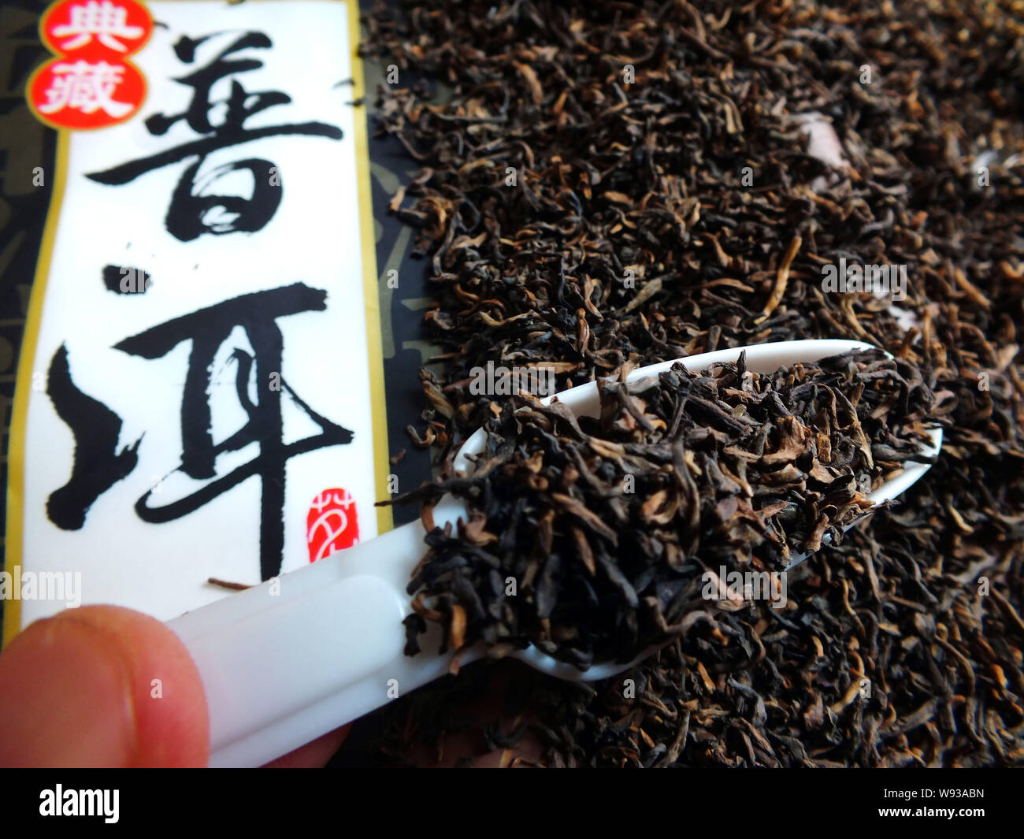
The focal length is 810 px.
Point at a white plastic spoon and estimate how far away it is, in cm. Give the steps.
Location: (359, 610)
Edges: (212, 703), (870, 347)
Size in the image = sqrt((870 - 212)^2 + (703 - 347)^2) = 748 px
Actual size ≈ 7.3 cm
Distance = focal length * actual size / size in the image = 810 * 7.3 / 748 = 7.9 cm
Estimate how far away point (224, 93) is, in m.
0.118
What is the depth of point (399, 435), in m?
0.104
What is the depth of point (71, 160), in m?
0.112
